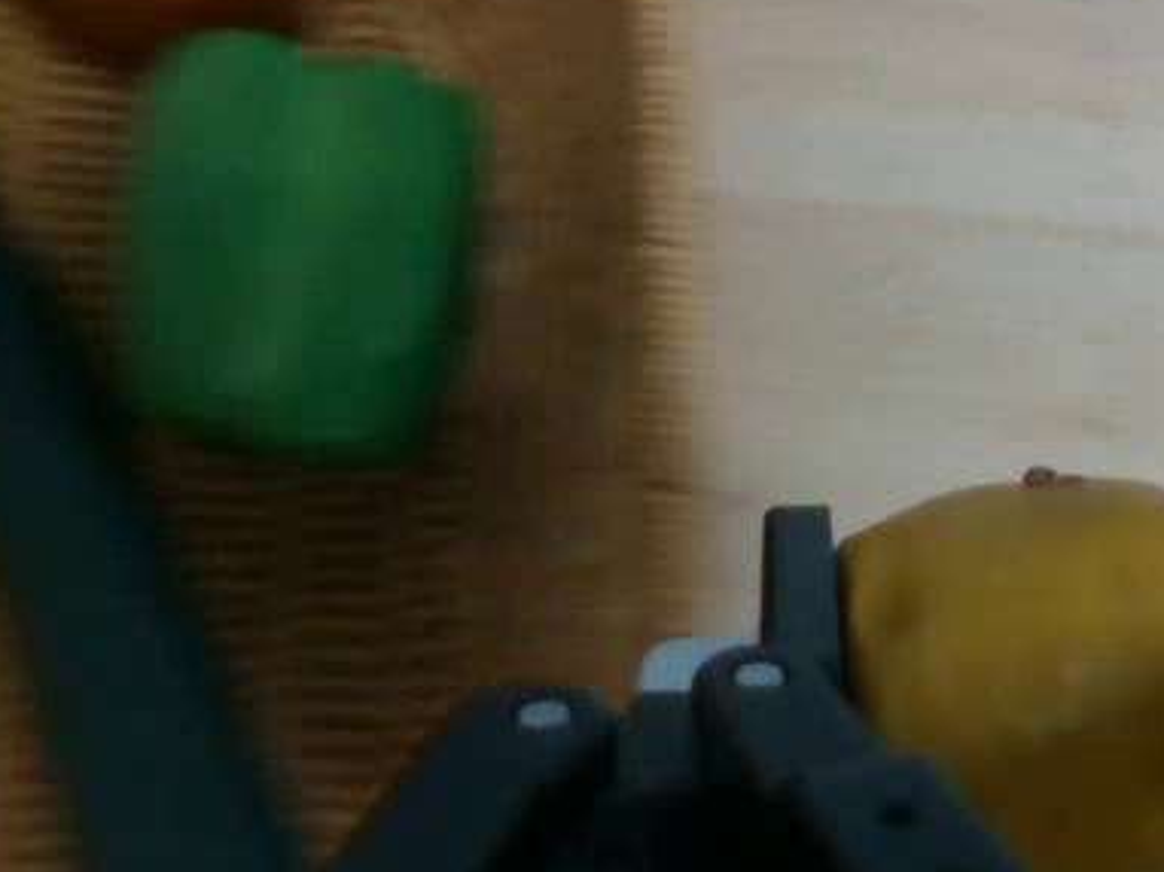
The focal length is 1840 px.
Question: need width of the blocky green pepper
Report lengths in centimetres.
Answer: 6.2 centimeters

Question: Tell me which of the blocky green pepper and the rounded fruit at column 1068, row 638 is more distant from the lens.
Answer: The blocky green pepper

Question: Estimate the distance that separates the blocky green pepper at column 303, row 181 and the rounded fruit at column 1068, row 638. Report lengths in centimetres.
Answer: 21.4 centimeters

